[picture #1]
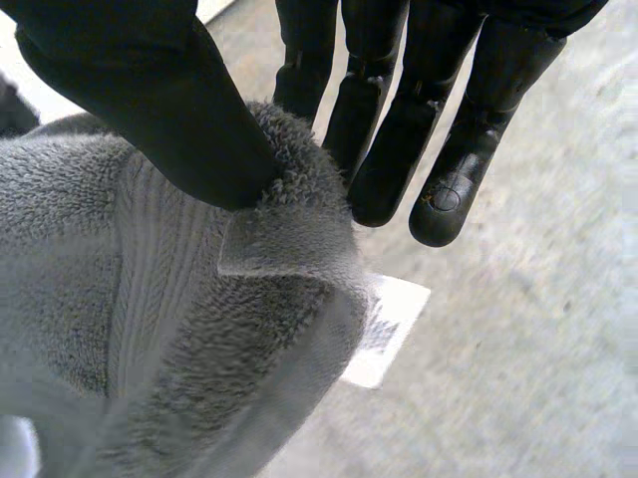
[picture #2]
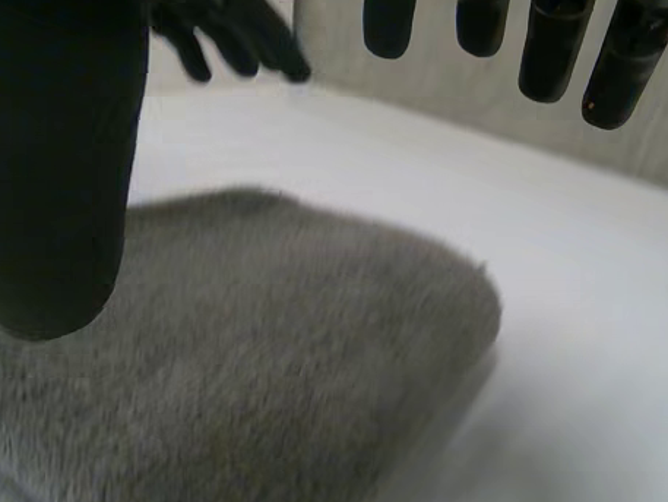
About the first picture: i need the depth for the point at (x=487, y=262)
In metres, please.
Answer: 0.662 meters
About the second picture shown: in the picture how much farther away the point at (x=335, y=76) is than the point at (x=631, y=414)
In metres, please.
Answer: 0.616 meters
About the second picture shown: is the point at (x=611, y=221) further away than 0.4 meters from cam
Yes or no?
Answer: yes
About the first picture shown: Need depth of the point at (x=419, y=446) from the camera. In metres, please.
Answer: 0.629 meters
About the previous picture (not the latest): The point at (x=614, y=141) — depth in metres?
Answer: 0.651 meters
